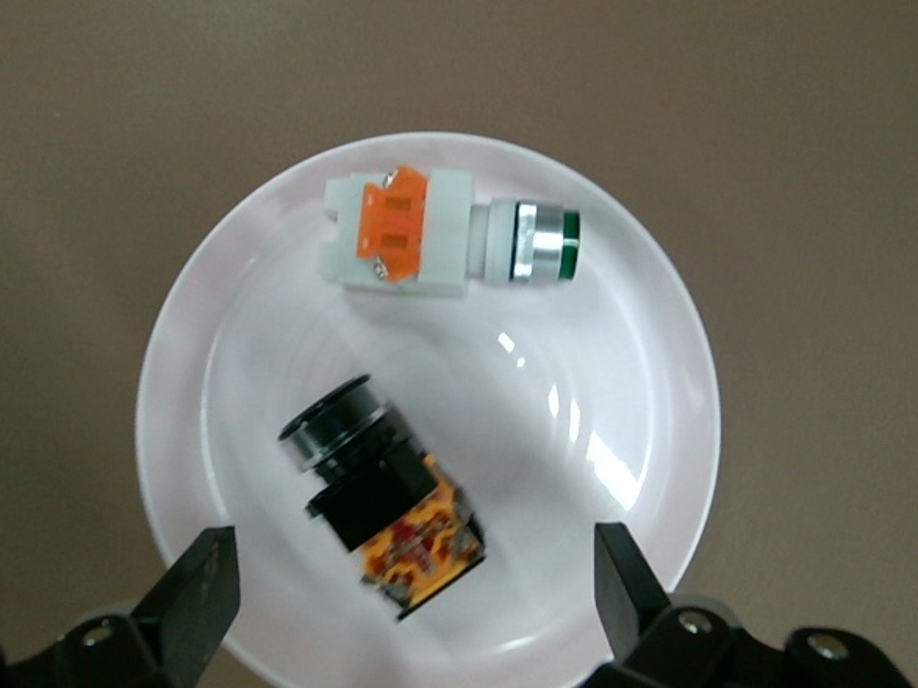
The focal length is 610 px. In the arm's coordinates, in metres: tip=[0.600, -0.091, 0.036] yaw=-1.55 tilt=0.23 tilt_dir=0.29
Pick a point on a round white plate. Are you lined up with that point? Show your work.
Round white plate: pixel (565, 399)
Going straight down, the gripper lands at: (421, 524)
Offset right in the image ≈ 0.046 m
Offset up in the image ≈ 0.035 m
Image right, in the arm's axes = (cos(yaw), sin(yaw)) = (cos(-1.55), sin(-1.55)) = (0.021, -1.000)
Image up, in the arm's axes = (-sin(yaw), cos(yaw)) = (1.000, 0.021)
Move = offset right × image right + offset up × image up = 0.046 × (0.021, -1.000) + 0.035 × (1.000, 0.021) = (0.036, -0.045) m
Goal = tip + move = (0.600, -0.091) + (0.036, -0.045) = (0.636, -0.136) m
Distance to move = √(0.036² + (-0.045)²) = 0.058 m
Lined up (within 0.02 m)? 0.058 ≥ 0.02, so no
